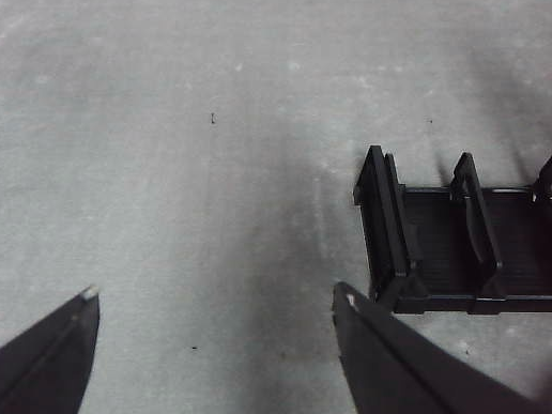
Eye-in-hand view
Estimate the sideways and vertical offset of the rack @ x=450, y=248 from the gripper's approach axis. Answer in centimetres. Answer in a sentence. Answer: Aligning the claw with the rack @ x=450, y=248 in gripper coordinates takes 20.6 centimeters right and 13.6 centimeters down.
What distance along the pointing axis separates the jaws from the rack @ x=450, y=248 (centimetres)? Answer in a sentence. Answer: I'd say 28.2 centimeters.
